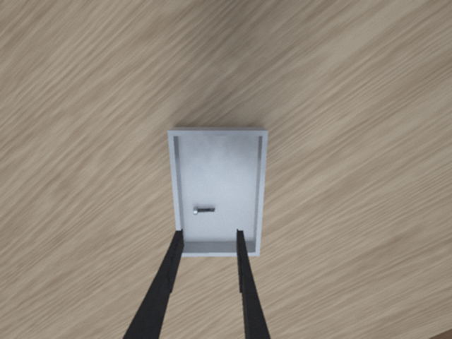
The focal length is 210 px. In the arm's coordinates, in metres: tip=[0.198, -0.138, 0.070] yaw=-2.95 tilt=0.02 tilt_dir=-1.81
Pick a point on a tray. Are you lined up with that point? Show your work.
Tray: at (219, 186)
Going straight down, the gripper lands at: (214, 182)
Error right in the image ≈ 0.005 m
Error up in the image ≈ -0.006 m
Image right, in the arm's axes = (cos(yaw), sin(yaw)) = (cos(-2.95), sin(-2.95)) = (-0.982, -0.190)
Image up, in the arm's axes = (-sin(yaw), cos(yaw)) = (0.190, -0.982)
Move = error right · image right + error up · image up = 0.005 · (-0.982, -0.190) + (-0.006) · (0.190, -0.982) = (-0.006, 0.005) m
Target = tip + move = (0.198, -0.138) + (-0.006, 0.005) = (0.192, -0.133) m
Length of the move = √((-0.006)² + 0.005²) = 0.008 m
Lined up (within 0.02 m)? 0.008 < 0.02, so yes
